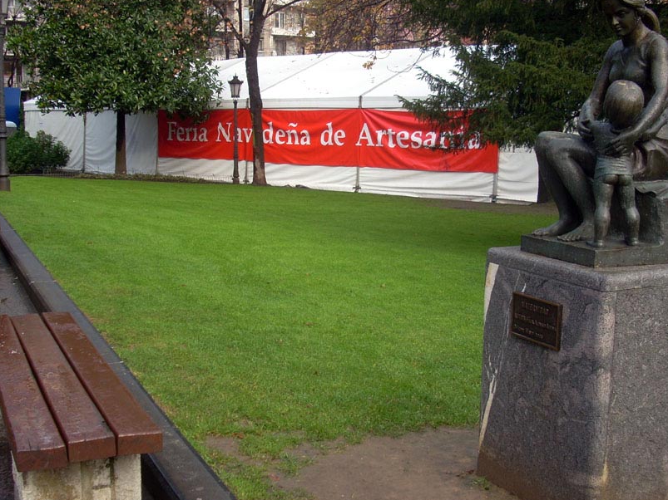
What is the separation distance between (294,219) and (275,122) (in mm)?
9336

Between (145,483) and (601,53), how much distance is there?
7.24 metres

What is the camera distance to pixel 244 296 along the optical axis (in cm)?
756

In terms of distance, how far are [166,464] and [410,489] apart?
1.13 m

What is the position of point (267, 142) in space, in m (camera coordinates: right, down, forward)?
(-1.92, -3.11, 23.33)

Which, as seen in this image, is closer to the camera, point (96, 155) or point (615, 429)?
point (615, 429)

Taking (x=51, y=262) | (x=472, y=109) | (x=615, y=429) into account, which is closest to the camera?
(x=615, y=429)

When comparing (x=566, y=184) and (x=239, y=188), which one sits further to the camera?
(x=239, y=188)

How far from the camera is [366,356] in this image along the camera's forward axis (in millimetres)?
5780

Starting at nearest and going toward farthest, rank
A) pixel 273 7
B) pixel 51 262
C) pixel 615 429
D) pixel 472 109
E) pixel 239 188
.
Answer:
pixel 615 429, pixel 51 262, pixel 472 109, pixel 239 188, pixel 273 7

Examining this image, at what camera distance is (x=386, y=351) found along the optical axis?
5913mm

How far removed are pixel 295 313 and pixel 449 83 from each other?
5.64 metres

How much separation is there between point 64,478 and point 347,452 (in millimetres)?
1545

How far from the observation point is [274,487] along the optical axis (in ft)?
12.4

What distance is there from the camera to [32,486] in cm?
309

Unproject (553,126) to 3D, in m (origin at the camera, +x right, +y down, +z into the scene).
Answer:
(2.55, -1.44, 9.34)

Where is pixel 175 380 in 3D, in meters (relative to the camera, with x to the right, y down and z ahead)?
(-0.99, 0.81, 5.10)

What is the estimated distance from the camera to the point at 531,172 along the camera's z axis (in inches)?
720

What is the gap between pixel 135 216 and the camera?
13.5 m

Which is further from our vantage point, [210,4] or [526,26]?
[210,4]

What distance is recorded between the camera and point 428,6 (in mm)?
10667

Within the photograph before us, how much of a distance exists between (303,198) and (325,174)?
3396mm

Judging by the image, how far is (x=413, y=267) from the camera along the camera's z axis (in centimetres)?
935
